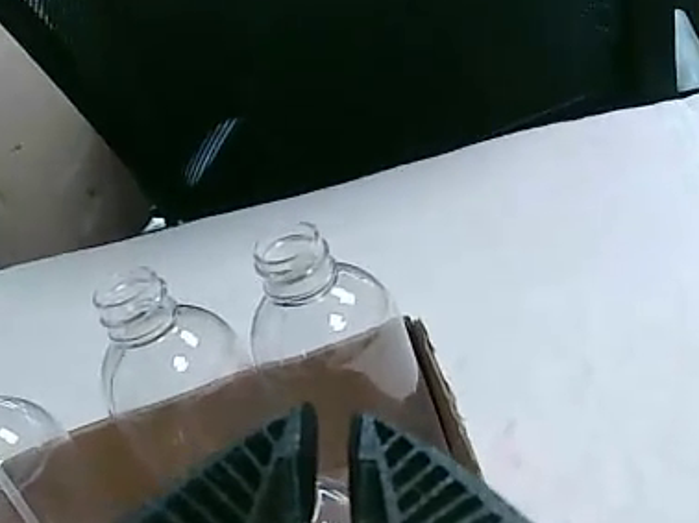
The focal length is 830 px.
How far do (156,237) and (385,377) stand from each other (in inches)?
13.34

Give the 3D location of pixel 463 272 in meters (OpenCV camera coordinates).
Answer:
(0.055, 0.005, 0.400)

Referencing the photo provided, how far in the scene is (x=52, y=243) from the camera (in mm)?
1707

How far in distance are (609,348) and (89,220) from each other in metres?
1.675

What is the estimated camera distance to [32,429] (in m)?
0.231

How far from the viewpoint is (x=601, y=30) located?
0.648 meters

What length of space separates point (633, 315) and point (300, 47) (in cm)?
37.8

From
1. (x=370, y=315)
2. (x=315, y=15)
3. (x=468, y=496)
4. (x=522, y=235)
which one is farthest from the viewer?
(x=315, y=15)

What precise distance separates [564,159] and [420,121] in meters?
0.247

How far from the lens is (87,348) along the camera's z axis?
45.0cm

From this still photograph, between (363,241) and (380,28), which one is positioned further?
(380,28)

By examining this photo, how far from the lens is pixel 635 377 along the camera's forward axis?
311 mm

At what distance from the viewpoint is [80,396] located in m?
0.412

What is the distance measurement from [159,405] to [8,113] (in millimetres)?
1559

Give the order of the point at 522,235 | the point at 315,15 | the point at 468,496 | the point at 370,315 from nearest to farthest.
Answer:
the point at 468,496 → the point at 370,315 → the point at 522,235 → the point at 315,15

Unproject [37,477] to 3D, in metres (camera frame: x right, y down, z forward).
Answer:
(-0.087, 0.060, 0.231)

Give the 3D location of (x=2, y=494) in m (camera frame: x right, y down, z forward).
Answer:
(-0.094, 0.064, 0.226)

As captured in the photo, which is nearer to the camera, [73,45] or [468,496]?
[468,496]

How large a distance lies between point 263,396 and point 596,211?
0.789 ft

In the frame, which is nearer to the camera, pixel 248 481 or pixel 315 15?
pixel 248 481

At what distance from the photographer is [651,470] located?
0.275 meters

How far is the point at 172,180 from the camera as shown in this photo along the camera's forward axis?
2.409ft

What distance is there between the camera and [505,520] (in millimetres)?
104
